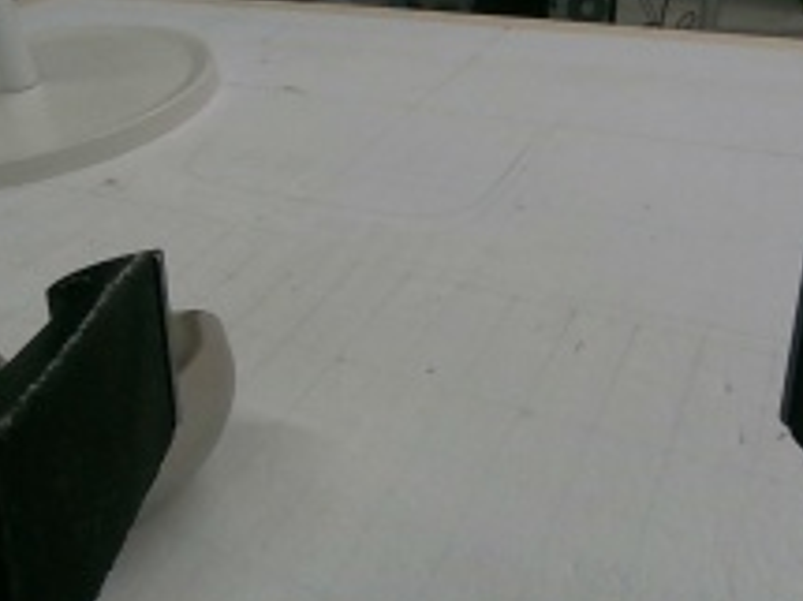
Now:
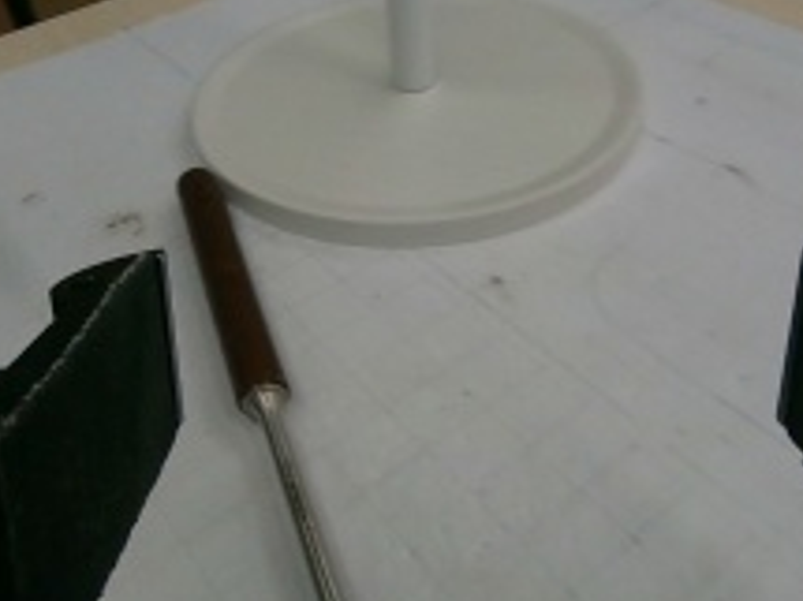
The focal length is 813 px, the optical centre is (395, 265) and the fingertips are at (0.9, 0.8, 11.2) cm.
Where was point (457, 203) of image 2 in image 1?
[66, 140]
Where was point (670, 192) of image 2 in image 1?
[243, 109]
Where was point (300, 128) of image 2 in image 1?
out of view
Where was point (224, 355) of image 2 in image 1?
out of view
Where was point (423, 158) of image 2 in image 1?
[34, 124]
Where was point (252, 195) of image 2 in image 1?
out of view
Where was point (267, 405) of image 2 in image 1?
out of view
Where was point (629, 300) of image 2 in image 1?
[217, 167]
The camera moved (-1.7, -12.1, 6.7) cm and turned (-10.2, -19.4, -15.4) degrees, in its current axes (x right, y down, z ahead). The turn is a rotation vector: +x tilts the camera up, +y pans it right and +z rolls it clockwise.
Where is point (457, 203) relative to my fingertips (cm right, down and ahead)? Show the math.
In image 1: (66, 140)
Lens distortion: small
Without the rotation = (66, 140) rotated by (10.2, 19.4, 15.4) degrees = (409, -46)
Shift in y = -46 - 203 = -249 px
Pixels from centre = -46 - 265 = -311 px
Depth = (focal length * move down - pixels from centre * move ahead) / shift = (813 * (-12.1) - (-311) * 6.7) / (-249) = (-9837.3 - (-2083.7)) / (-249) = -7753.6 / (-249) = 31.1 cm
Right of the camera = (x - centre x) * depth / focal length = (457 - 395) * 31.1 / 813 = 2.4 cm
Down from the camera = (y - centre y) * depth / focal length = (203 - 265) * 31.1 / 813 = -2.4 cm
From the fingertips = (right, down, depth) - fingertips = (2.4, -2.4, 31.1) - (0.9, 0.8, 11.2) = (1.5, -3.2, 19.9) cm
Between the fingers? no
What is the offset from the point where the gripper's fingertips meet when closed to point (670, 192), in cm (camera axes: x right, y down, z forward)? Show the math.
In image 1: (243, 109)
Lens distortion: small
Without the rotation = (243, 109) rotated by (10.2, 19.4, 15.4) degrees = (588, -48)
Shift in y = -48 - 192 = -240 px
Pixels from centre = -48 - 265 = -313 px
Depth = (focal length * move down - pixels from centre * move ahead) / shift = (813 * (-12.1) - (-313) * 6.7) / (-240) = (-9837.3 - (-2097.1)) / (-240) = -7740.2 / (-240) = 32.3 cm
Right of the camera = (x - centre x) * depth / focal length = (670 - 395) * 32.3 / 813 = 10.9 cm
Down from the camera = (y - centre y) * depth / focal length = (192 - 265) * 32.3 / 813 = -2.9 cm
From the fingertips = (right, down, depth) - fingertips = (10.9, -2.9, 32.3) - (0.9, 0.8, 11.2) = (10.0, -3.7, 21.1) cm
Between the fingers? no
